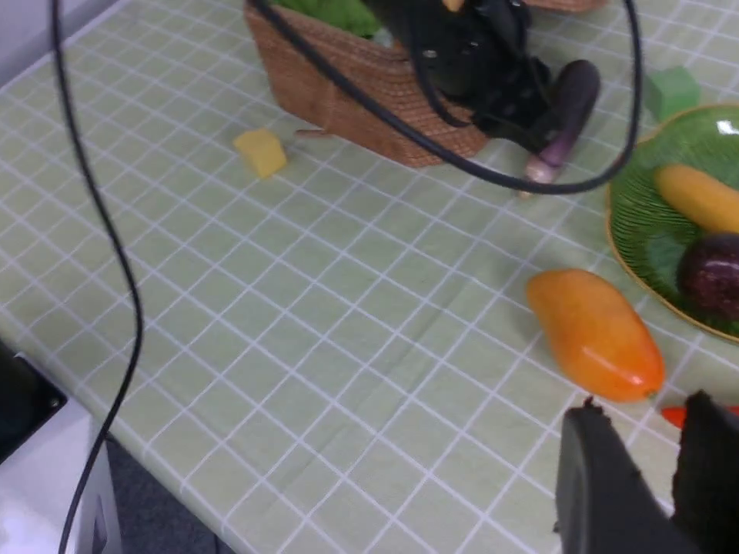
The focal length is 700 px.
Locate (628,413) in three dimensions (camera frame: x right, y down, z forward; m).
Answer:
(0.184, 0.097, 0.497)

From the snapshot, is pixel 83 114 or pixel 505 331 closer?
pixel 505 331

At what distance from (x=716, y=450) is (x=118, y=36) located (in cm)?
100.8

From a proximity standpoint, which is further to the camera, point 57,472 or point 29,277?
point 29,277

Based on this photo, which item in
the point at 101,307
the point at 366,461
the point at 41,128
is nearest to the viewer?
the point at 366,461

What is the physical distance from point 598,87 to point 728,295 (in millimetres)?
270

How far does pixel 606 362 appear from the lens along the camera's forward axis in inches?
18.64

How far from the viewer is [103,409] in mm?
583

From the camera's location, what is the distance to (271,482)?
514mm

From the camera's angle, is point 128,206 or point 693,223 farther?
point 128,206

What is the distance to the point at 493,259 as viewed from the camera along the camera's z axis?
60.2 cm

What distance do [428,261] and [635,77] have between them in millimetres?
288

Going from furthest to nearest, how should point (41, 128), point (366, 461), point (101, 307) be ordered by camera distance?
point (41, 128), point (101, 307), point (366, 461)

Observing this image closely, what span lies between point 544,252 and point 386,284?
13.8cm

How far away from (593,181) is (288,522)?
0.362 meters

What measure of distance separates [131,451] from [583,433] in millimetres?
529

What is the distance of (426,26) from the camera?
1.300 feet

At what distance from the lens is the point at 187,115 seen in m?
0.814

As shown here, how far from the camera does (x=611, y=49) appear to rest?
744mm

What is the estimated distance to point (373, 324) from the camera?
584 mm

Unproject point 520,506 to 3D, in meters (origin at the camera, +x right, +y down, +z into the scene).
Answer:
(0.102, 0.156, 0.471)

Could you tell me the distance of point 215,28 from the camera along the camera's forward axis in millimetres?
920

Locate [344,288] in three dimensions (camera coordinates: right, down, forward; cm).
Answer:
(-2.2, 1.0, 61.4)
